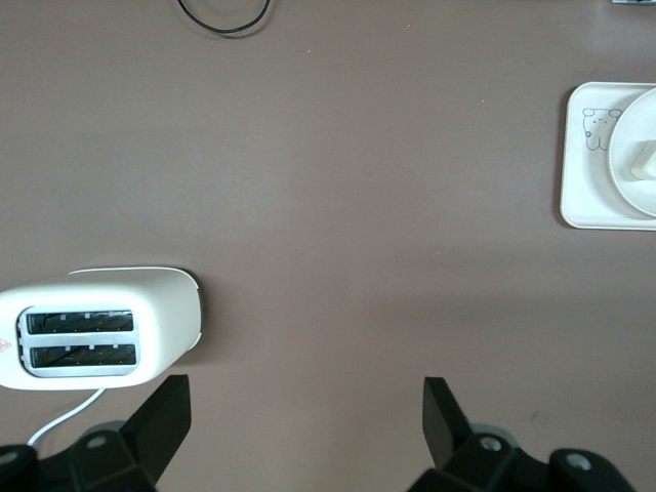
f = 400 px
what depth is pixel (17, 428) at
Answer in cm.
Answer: 62.9 cm
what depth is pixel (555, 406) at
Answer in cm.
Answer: 63.6 cm
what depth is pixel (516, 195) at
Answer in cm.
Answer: 61.5 cm
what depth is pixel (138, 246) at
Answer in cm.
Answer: 61.5 cm
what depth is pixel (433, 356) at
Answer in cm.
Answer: 63.0 cm
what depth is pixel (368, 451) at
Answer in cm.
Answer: 63.8 cm
